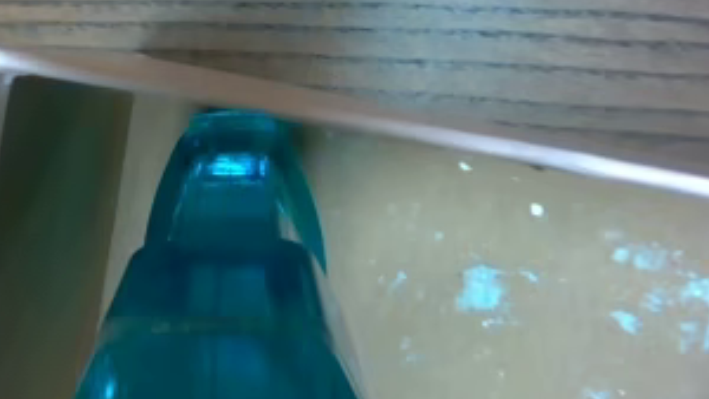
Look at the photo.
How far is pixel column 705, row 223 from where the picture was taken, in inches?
8.5
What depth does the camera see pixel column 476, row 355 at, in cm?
21.8
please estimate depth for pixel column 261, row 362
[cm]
6.9
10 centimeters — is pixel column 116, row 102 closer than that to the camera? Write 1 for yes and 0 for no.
0
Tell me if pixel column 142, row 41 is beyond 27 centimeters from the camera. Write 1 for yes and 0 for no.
0
